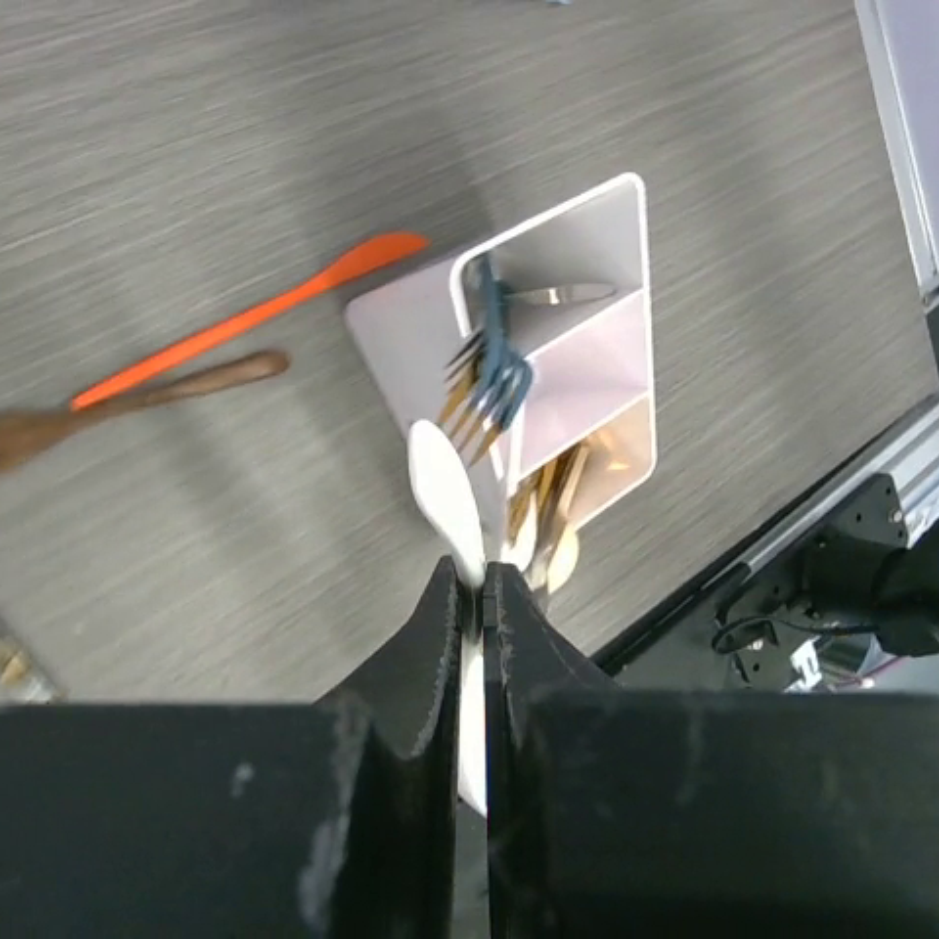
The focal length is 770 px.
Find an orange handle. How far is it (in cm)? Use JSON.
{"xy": [384, 249], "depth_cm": 39.3}
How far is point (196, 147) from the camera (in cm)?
34.6
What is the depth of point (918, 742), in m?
0.033
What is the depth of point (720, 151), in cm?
49.8
